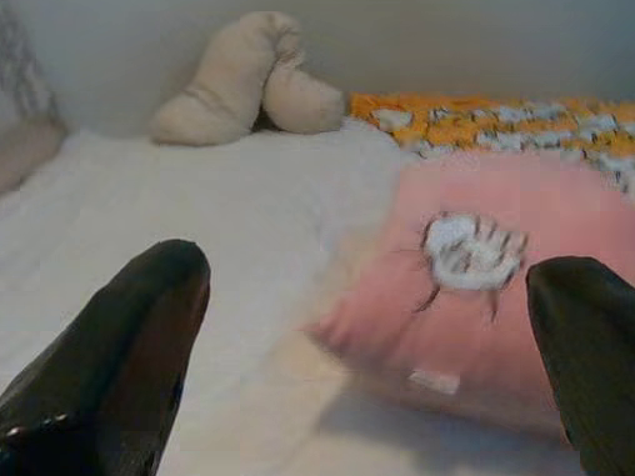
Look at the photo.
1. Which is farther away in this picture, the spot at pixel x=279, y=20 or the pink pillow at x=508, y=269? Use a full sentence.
Measured from the camera, the farther of the spot at pixel x=279, y=20 and the pink pillow at x=508, y=269 is the spot at pixel x=279, y=20.
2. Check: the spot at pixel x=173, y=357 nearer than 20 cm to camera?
yes
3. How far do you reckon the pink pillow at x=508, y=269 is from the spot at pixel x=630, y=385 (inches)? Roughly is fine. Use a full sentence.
The distance from the pink pillow at x=508, y=269 to the spot at pixel x=630, y=385 is 10 in.
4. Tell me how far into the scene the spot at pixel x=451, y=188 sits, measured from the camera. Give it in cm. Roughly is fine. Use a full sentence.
The camera is separated from the spot at pixel x=451, y=188 by 41 cm.
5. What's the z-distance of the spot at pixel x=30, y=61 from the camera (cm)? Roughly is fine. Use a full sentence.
Relative to the camera, the spot at pixel x=30, y=61 sits at a depth of 115 cm.
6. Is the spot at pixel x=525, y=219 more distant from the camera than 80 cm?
no
